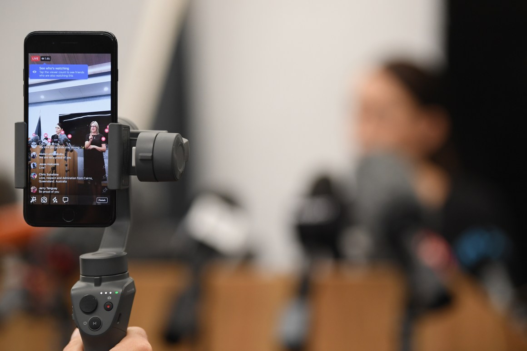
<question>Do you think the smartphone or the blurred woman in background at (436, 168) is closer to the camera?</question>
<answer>The smartphone, I think.</answer>
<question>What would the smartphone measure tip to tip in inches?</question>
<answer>Around 6.3 inches, longest side.</answer>
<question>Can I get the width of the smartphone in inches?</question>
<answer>Probably around 2.8 inches.</answer>
